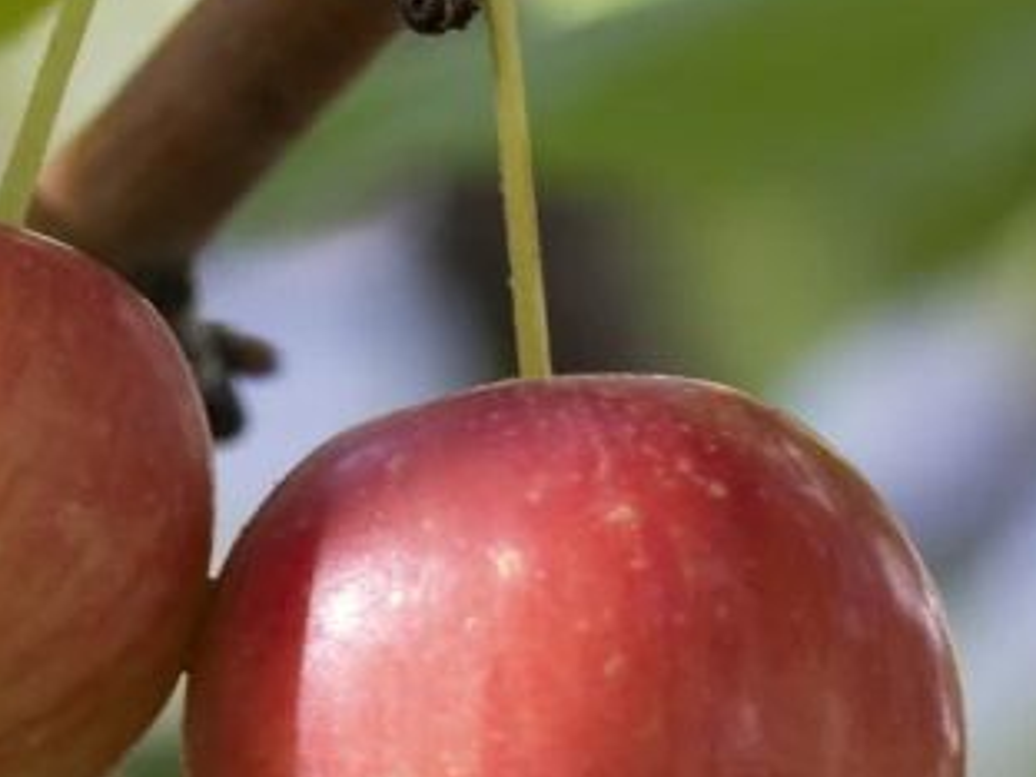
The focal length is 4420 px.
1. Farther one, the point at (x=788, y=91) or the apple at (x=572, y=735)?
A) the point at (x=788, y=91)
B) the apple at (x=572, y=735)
A) the point at (x=788, y=91)
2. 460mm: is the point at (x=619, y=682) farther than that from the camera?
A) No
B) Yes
A) No
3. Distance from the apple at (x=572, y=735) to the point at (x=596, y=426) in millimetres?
15mm
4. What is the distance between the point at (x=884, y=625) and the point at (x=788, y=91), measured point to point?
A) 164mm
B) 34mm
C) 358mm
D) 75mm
A) 164mm
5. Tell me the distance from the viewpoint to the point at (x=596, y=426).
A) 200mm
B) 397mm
A) 200mm
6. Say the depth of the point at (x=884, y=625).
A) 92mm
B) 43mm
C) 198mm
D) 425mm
C) 198mm
